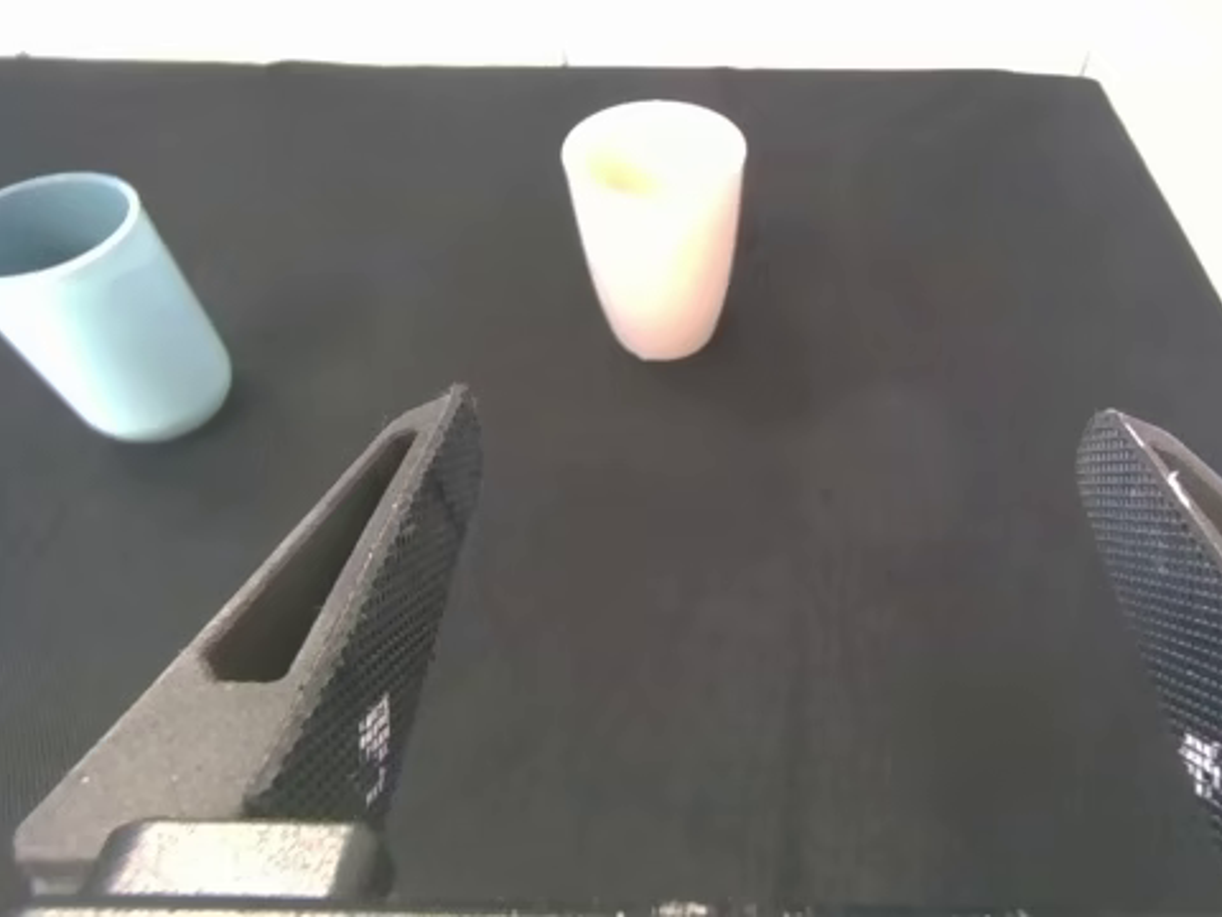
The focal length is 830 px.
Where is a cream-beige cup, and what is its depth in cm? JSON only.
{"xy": [655, 225], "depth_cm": 34.6}
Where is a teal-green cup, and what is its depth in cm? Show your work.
Location: (90, 304)
Edges: (32, 366), (161, 240)
Apparent span = sqrt((161 - 32)^2 + (366 - 240)^2) = 180 px
Real span ≈ 7.4 cm
Depth = focal length * real span / apparent span = 830 * 7.4 / 180 = 34.1 cm
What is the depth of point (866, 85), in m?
0.600
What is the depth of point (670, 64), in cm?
63.0
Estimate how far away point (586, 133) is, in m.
0.372
